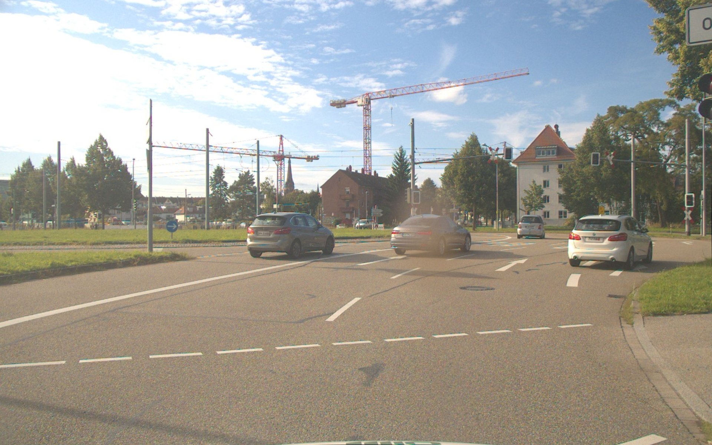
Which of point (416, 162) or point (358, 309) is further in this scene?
point (416, 162)

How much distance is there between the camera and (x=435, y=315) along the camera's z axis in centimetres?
929

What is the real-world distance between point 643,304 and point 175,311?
7.61m

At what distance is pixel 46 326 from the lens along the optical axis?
26.2ft

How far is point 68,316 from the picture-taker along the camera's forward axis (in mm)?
9017

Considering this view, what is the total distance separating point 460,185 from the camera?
76.5m

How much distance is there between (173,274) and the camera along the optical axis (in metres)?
15.0

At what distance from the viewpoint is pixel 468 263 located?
18875mm

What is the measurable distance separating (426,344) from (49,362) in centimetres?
412

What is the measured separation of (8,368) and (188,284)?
7315 millimetres

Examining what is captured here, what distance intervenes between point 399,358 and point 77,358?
11.2 ft

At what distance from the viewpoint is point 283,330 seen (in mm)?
8008

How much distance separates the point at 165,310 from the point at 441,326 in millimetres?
4360

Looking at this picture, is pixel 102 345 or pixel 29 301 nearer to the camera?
pixel 102 345

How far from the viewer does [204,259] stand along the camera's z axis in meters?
19.7

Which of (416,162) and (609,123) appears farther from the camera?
(609,123)

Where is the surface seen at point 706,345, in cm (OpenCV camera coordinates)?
(422, 148, 733)

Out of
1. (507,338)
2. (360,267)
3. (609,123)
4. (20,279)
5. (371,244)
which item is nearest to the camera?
(507,338)

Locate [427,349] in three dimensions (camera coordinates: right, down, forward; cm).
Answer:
(76, 144, 696)

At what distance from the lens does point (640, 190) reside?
61.5 m

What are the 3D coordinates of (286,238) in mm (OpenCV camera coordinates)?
(-2569, 624, 20284)

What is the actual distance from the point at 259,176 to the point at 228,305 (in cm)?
5084

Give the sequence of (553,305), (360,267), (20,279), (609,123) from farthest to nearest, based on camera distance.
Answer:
1. (609,123)
2. (360,267)
3. (20,279)
4. (553,305)
